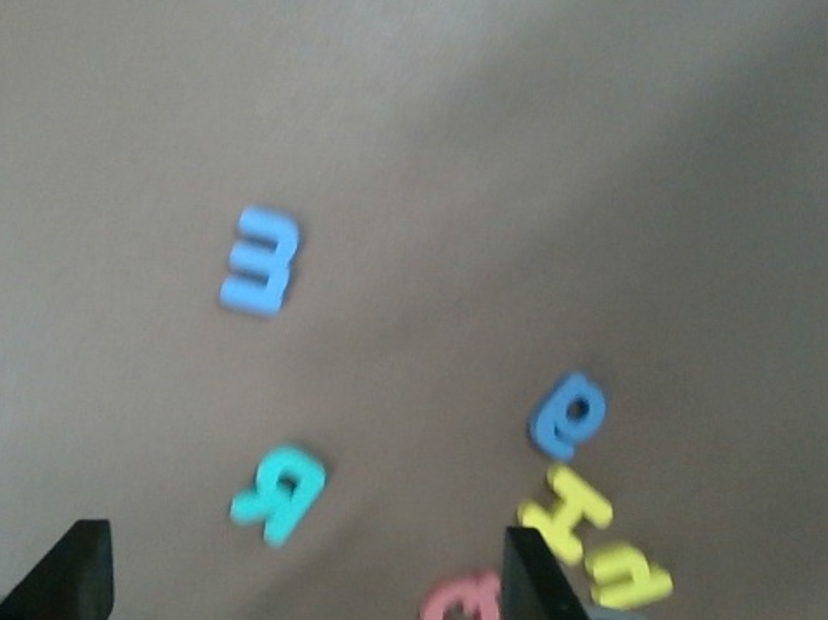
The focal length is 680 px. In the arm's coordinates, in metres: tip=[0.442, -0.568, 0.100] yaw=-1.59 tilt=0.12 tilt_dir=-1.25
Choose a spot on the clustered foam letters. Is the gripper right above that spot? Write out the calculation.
Clustered foam letters: at (450, 617)
Spot straight below the gripper: (294, 447)
Offset right in the image ≈ 0.065 m
Offset up in the image ≈ -0.079 m
Image right, in the arm's axes = (cos(yaw), sin(yaw)) = (cos(-1.59), sin(-1.59)) = (-0.019, -1.000)
Image up, in the arm's axes = (-sin(yaw), cos(yaw)) = (1.000, -0.019)
Move = offset right × image right + offset up × image up = 0.065 × (-0.019, -1.000) + (-0.079) × (1.000, -0.019) = (-0.080, -0.063) m
Goal = tip + move = (0.442, -0.568) + (-0.080, -0.063) = (0.362, -0.631) m
Length of the move = √((-0.080)² + (-0.063)²) = 0.102 m
Lined up (within 0.02 m)? 0.102 ≥ 0.02, so no
